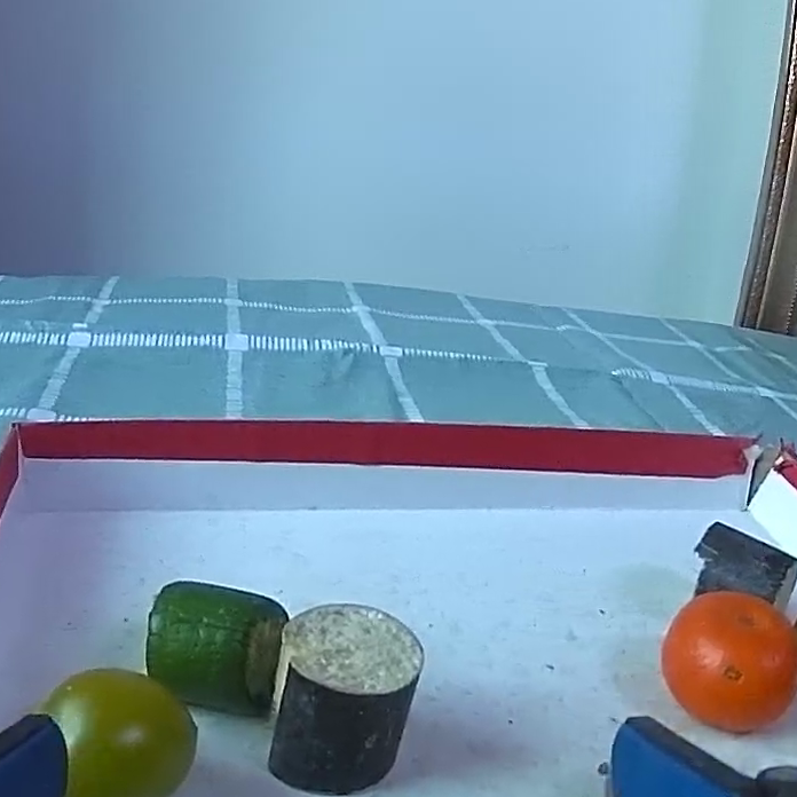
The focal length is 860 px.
Once the picture is given a quarter turn to the right, is the dark cylinder at (x=349, y=672) positioned higher or lower than the orange at (x=731, y=657)?
higher
After a left-right flip of the picture, where would the dark cylinder at (x=349, y=672) sit relative to the green tomato at (x=126, y=730): left or right?
left
Between the orange at (x=731, y=657) and the green tomato at (x=126, y=730), which would max() with key set to pixel x return, the orange at (x=731, y=657) or the green tomato at (x=126, y=730)?
the orange
